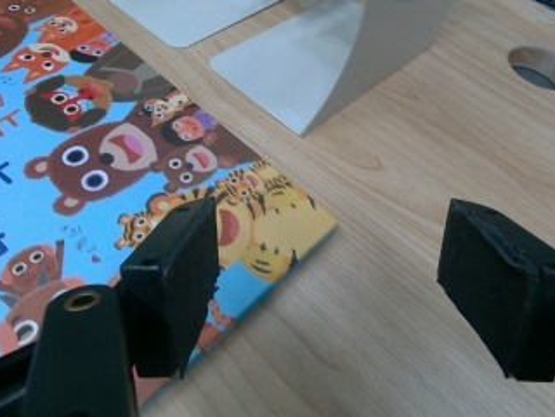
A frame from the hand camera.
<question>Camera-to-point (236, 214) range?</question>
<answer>From the viewpoint of this photo, point (236, 214) is 0.166 m away.</answer>
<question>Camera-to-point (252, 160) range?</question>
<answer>From the viewpoint of this photo, point (252, 160) is 0.182 m away.</answer>
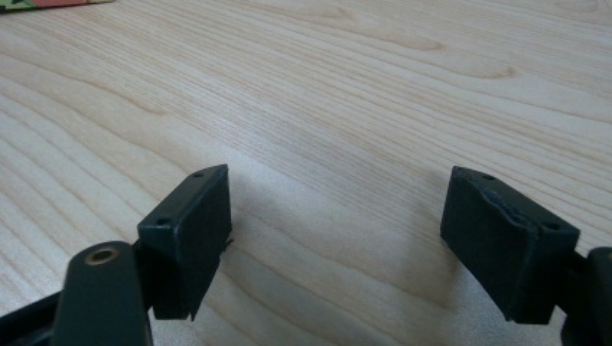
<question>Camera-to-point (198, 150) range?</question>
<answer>From the viewpoint of this photo, point (198, 150) is 0.122 m away.</answer>
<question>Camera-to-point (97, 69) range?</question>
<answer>From the viewpoint of this photo, point (97, 69) is 0.143 m away.</answer>
